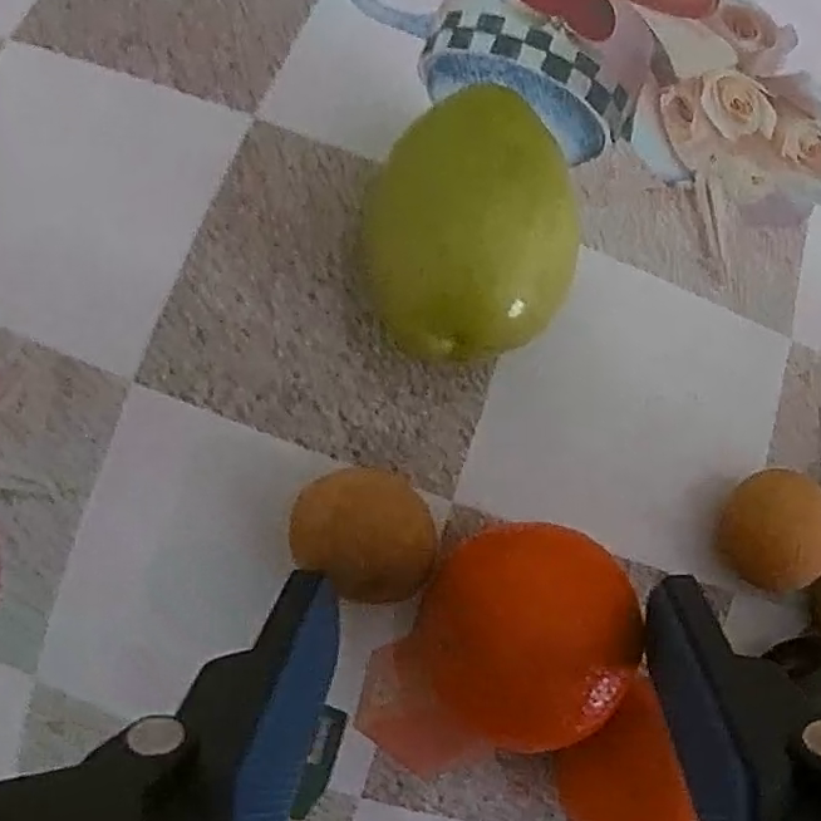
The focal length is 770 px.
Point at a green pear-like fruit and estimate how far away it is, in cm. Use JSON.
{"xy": [473, 231], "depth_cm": 12.4}
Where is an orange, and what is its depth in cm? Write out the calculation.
Position in the image: (530, 633)
Edge pixels: (438, 572), (622, 694)
Span in the image = √((622 - 438)² + (694 - 572)²) = 221 px
Physical span ≈ 3.6 cm
Depth = focal length × physical span / span in the image = 770 × 3.6 / 221 = 12.5 cm
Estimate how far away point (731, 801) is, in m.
0.07
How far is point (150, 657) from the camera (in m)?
0.13
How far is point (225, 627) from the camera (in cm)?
13.3
